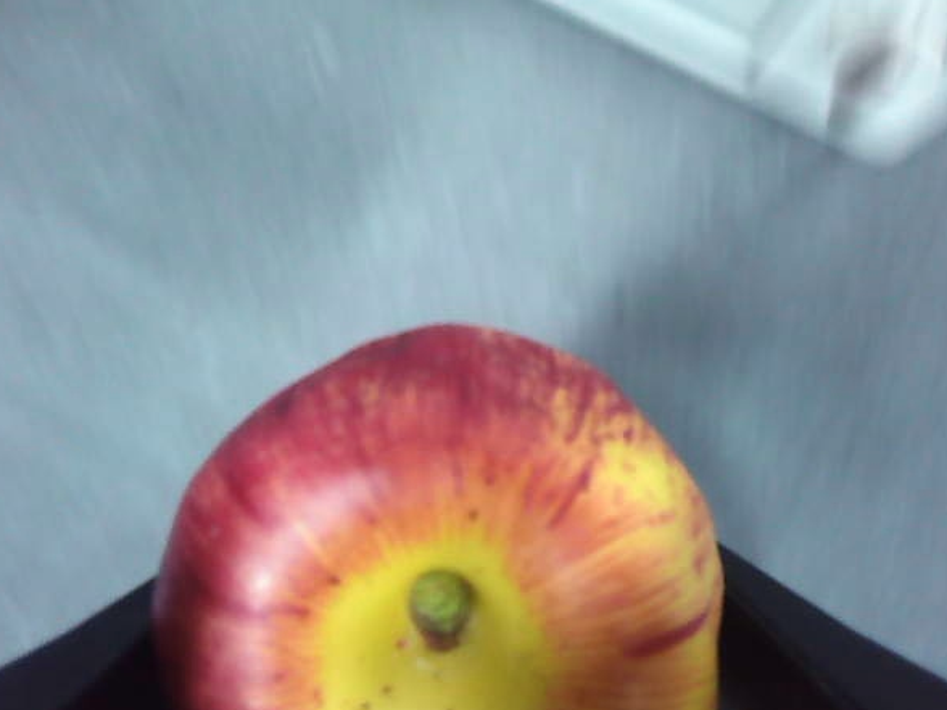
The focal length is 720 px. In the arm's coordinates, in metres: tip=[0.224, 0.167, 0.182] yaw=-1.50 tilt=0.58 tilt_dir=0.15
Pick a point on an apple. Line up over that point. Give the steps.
Apple: at (443, 549)
Going straight down, the gripper lands at: (461, 545)
Error right in the image: about 0.000 m
Error up in the image: about 0.001 m
Image right, in the arm's axes = (cos(yaw), sin(yaw)) = (cos(-1.50), sin(-1.50)) = (0.071, -0.997)
Image up, in the arm's axes = (-sin(yaw), cos(yaw)) = (0.997, 0.071)
Move = error right * image right + error up * image up = 0.000 * (0.071, -0.997) + 0.001 * (0.997, 0.071) = (0.001, 0.000) m
Target = tip + move = (0.224, 0.167) + (0.001, 0.000) = (0.225, 0.167) m
Distance to move = sqrt(0.001^2 + 0.000^2) = 0.001 m
Lined up before the move (within 0.02 m)? 0.001 < 0.02, so yes
